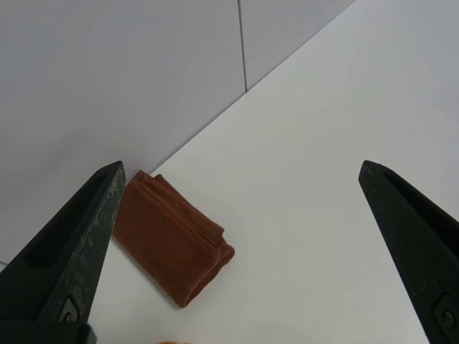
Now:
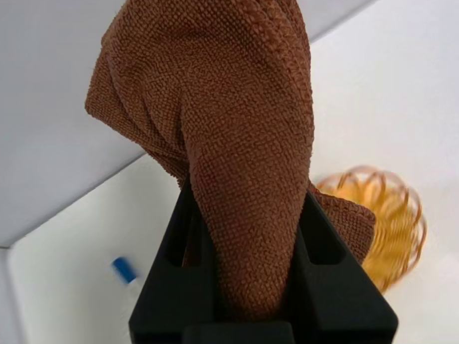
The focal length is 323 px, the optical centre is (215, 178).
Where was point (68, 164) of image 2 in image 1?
out of view
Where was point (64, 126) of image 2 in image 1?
out of view
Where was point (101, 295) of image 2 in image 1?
out of view
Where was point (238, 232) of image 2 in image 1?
moved
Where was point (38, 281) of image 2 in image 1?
out of view
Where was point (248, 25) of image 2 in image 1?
moved
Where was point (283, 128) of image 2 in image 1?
moved
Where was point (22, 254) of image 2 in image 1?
out of view
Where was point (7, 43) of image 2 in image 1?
out of view
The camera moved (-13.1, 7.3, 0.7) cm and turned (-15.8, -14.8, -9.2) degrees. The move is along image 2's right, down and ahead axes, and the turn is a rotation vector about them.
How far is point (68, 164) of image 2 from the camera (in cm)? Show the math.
Match in image 1: out of view, so can't triangulate
Depth: about 42.4 cm
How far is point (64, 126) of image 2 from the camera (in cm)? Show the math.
Match in image 1: out of view, so can't triangulate
Depth: about 36.5 cm
